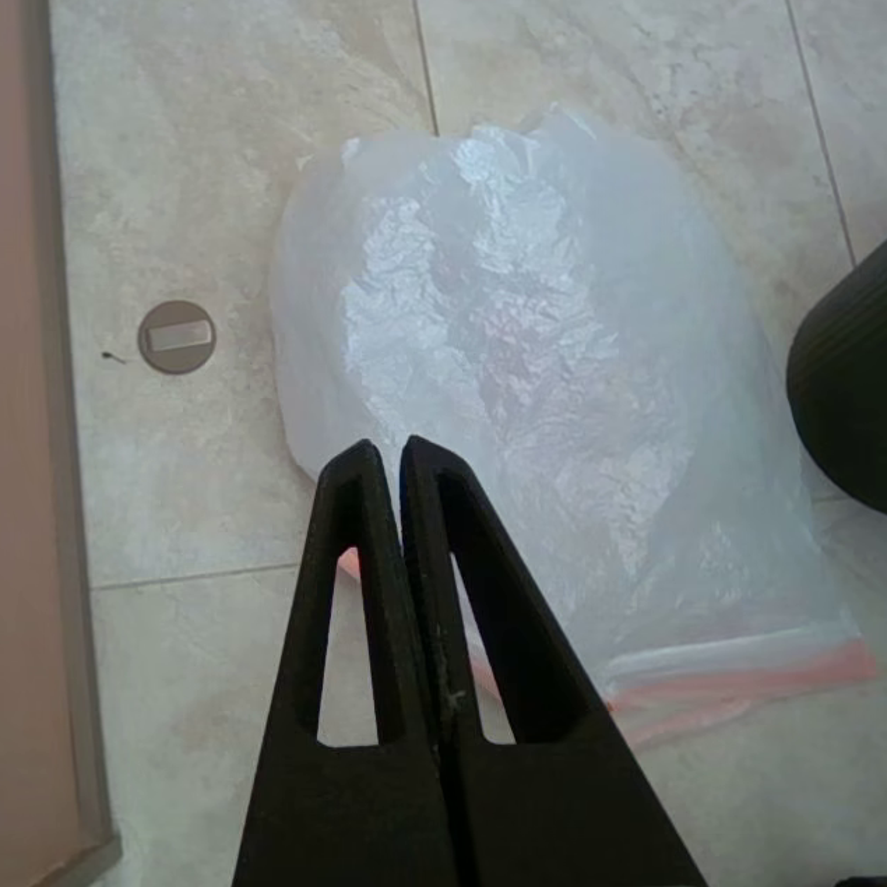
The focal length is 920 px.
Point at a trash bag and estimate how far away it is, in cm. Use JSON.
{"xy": [513, 312], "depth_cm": 53.9}
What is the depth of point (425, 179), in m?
0.541
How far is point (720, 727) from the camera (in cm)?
63.9
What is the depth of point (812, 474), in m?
0.653
